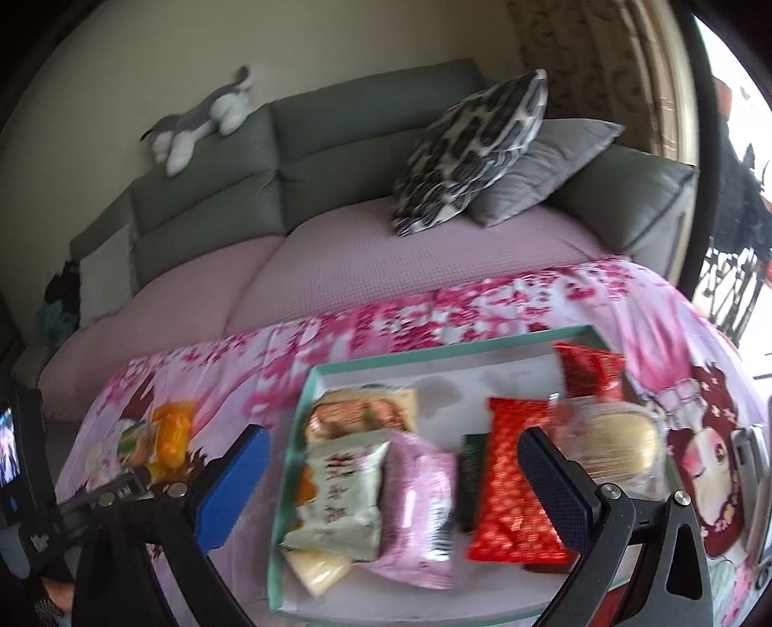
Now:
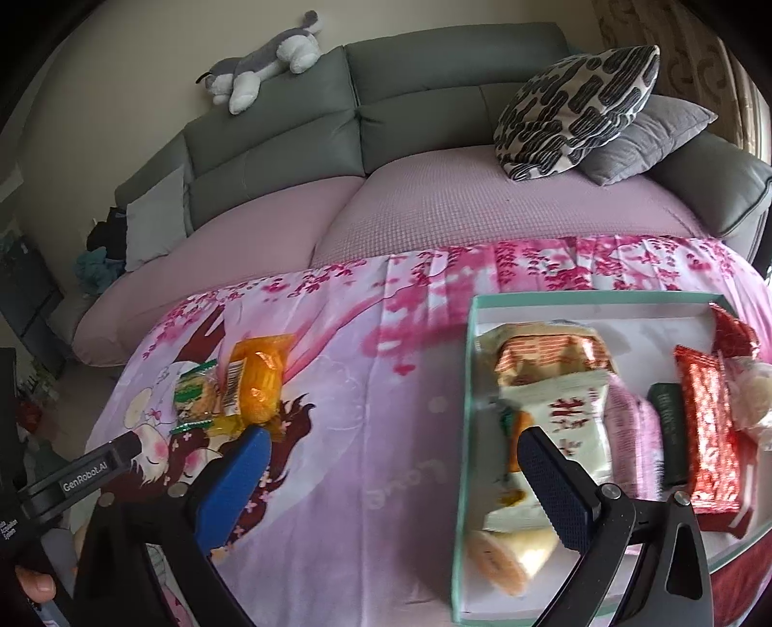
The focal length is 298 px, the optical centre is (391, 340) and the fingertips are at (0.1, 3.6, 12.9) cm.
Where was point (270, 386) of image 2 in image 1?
[178, 440]
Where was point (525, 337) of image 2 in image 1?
[328, 404]
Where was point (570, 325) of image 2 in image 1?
[374, 389]
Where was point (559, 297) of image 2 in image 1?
[391, 359]
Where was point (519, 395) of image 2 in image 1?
[318, 449]
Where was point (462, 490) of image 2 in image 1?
[277, 517]
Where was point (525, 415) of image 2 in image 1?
[307, 465]
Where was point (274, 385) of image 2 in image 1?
[181, 440]
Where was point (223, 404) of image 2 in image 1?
[147, 455]
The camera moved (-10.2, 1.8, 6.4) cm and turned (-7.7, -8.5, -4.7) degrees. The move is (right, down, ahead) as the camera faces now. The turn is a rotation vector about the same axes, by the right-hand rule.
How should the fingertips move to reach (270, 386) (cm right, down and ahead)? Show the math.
Match in image 1: (178, 440)
Lens distortion: too large to triangulate
Estimated depth ≈ 23.7 cm
Right of the camera ≈ -10.3 cm
Down from the camera ≈ 3.9 cm
Offset = (right, down, depth) − fingertips = (-10.3, 3.9, 23.7) − (0.1, 3.6, 12.9) = (-10.4, 0.3, 10.8) cm
If I closed now, would that point be between the fingertips? no
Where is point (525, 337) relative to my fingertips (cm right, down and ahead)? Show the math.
Match in image 1: (328, 404)
Lens distortion: too large to triangulate
Estimated depth ≈ 17.5 cm
Right of the camera ≈ 8.5 cm
Down from the camera ≈ -0.2 cm
Offset = (right, down, depth) − fingertips = (8.5, -0.2, 17.5) − (0.1, 3.6, 12.9) = (8.4, -3.8, 4.6) cm
If I closed now, would that point be between the fingertips? no
